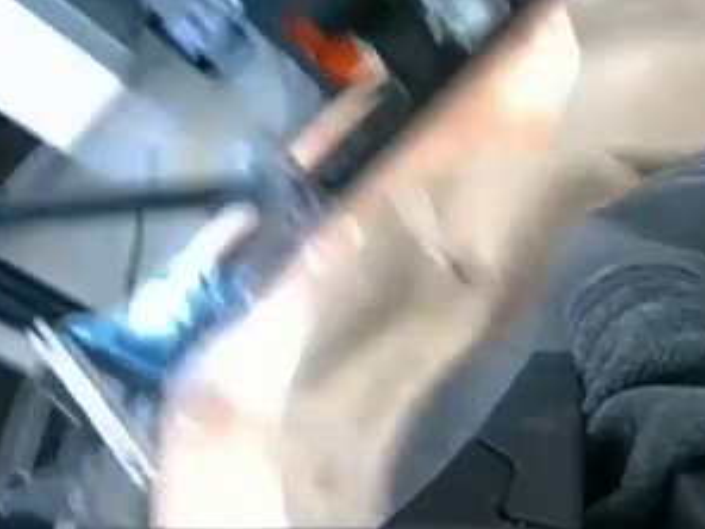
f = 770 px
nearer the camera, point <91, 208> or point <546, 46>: Point <546, 46>
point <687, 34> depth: 36.6 cm
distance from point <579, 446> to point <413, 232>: 27.4 cm
